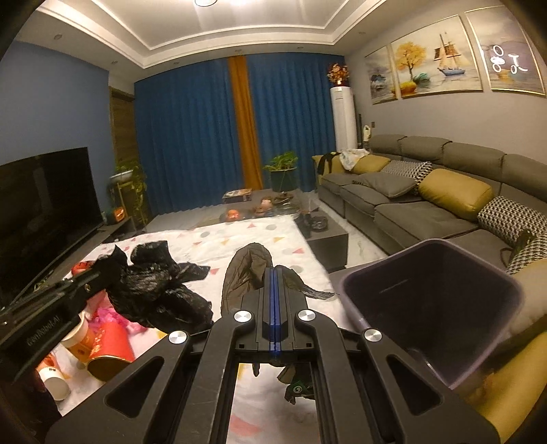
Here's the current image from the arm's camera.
what is distance between the spot at pixel <124, 164> and the coffee table at <337, 234>
I need it in feet. Number only.
=> 7.9
what is distance between the spot at pixel <213, 163> and the black bag at <244, 270>
I need it in feet. Number only.
=> 10.7
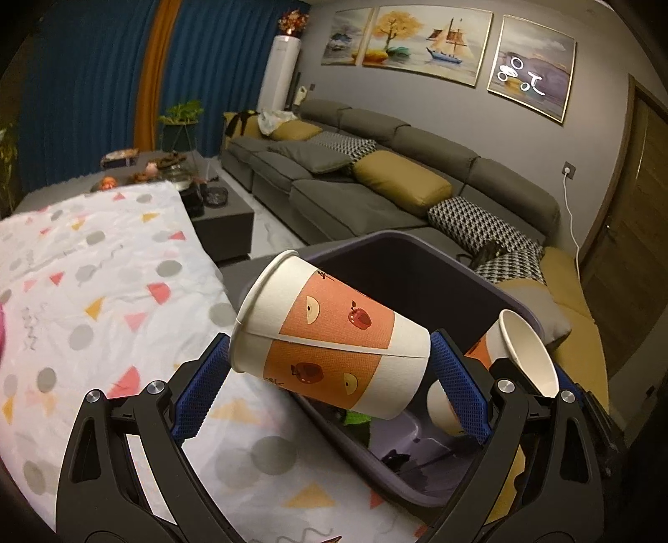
what is distance between the dark purple bin at <418, 267> and the orange-and-white paper cup at <330, 347>
I need it in feet. Number only.
=> 0.8
what is distance between the spot at pixel <355, 166> and the spot at pixel <320, 329>
I need it in feet. Number only.
=> 5.7
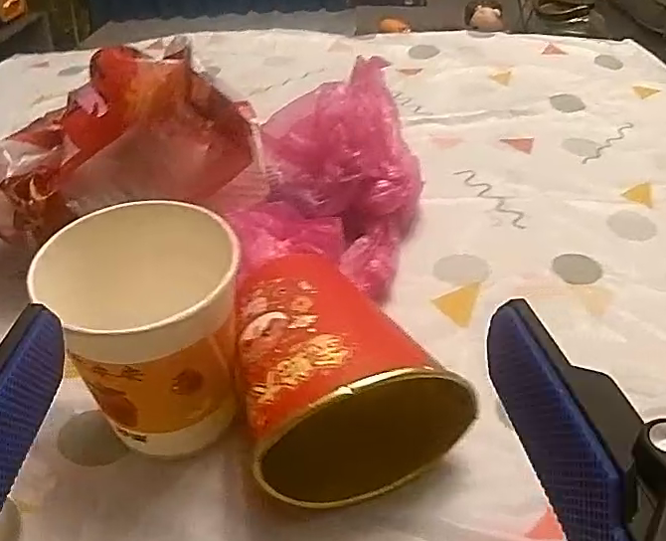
what is distance between the red cup at <337, 391> and the tabletop at <625, 202>
I need it in feet. Number only.
=> 0.9
what is distance between the spot at pixel <141, 525> and the spot at pixel <208, 361>
I need it in feet. Number only.
=> 0.2
